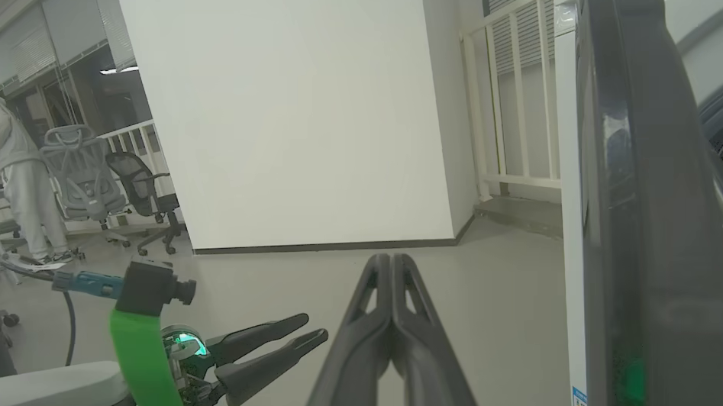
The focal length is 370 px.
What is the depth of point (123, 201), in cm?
285.5
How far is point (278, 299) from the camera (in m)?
1.547
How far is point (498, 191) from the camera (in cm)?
189.9
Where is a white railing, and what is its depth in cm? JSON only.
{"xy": [487, 113], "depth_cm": 181.0}
